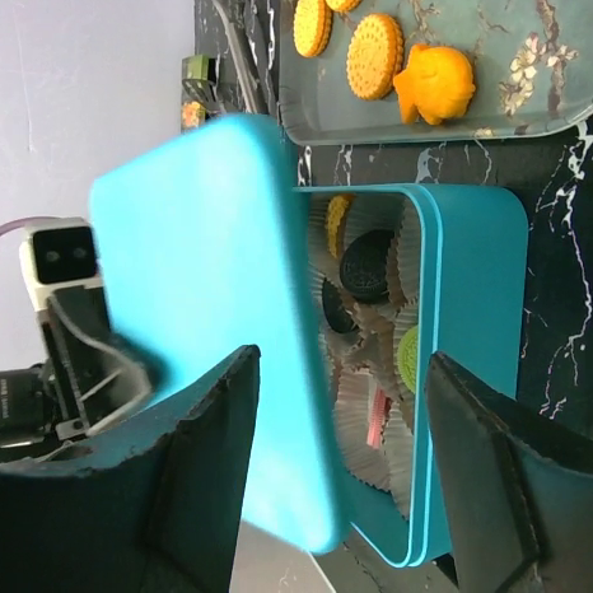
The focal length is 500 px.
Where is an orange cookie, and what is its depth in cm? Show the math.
Position in the image: (377, 45)
Opposite edges: (374, 14), (374, 98)
Size in pixels = 98 - 14 = 84 px
Real size ≈ 4.6 cm
Depth = focal length × real size / size in pixels = 500 × 4.6 / 84 = 27.4 cm
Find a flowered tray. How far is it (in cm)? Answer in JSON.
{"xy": [555, 48], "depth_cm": 20.2}
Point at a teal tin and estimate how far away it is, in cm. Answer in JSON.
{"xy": [201, 220], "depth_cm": 20.9}
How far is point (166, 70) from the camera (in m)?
0.739
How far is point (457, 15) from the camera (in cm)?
24.6
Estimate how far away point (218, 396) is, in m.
0.106
